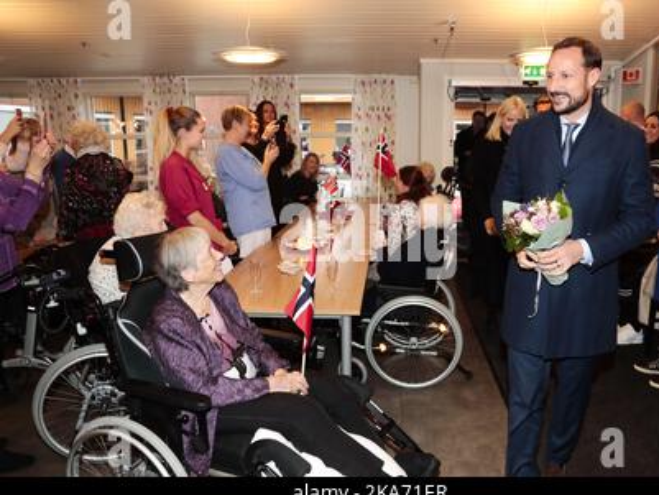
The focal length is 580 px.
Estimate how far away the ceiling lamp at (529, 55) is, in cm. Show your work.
Opposite edges: (511, 57), (550, 54)
Real span ≈ 31.3 cm
Span in the image = √((550 - 511)² + (57 - 54)²) = 39 px
Distance from the camera = focal length × real span / span in the image = 580 × 31.3 / 39 = 465.5 cm
